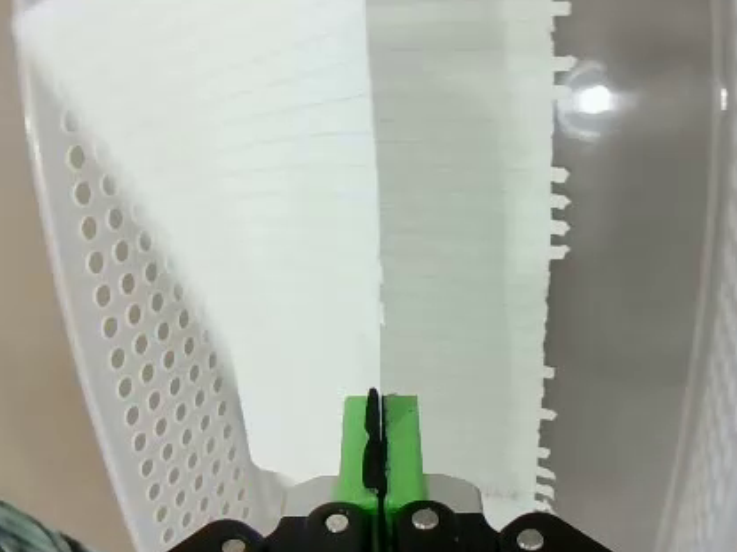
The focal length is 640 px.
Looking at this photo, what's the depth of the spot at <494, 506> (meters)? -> 0.246 m
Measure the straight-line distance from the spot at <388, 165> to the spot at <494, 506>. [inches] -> 5.6 in
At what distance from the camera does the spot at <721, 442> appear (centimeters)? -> 15.1 cm
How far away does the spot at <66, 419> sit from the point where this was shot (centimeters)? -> 36.2 cm
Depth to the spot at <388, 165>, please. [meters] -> 0.214 m
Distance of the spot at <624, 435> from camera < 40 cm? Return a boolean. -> true
